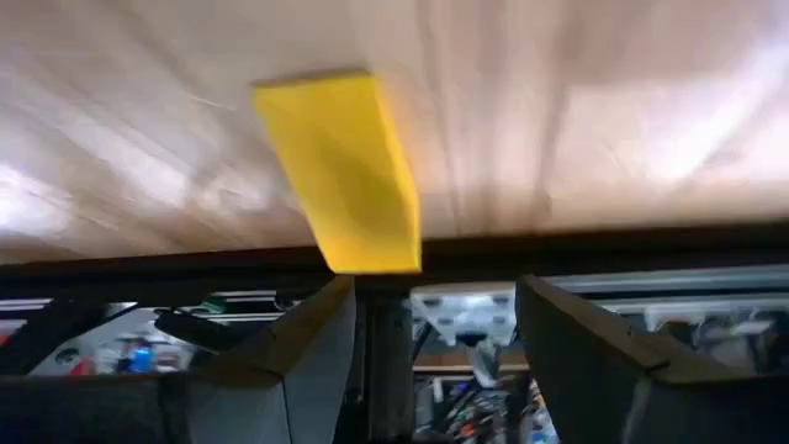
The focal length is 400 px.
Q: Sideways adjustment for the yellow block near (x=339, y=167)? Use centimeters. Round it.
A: 3 cm left
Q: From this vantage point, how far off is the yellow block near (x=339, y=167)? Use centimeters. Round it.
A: around 10 cm
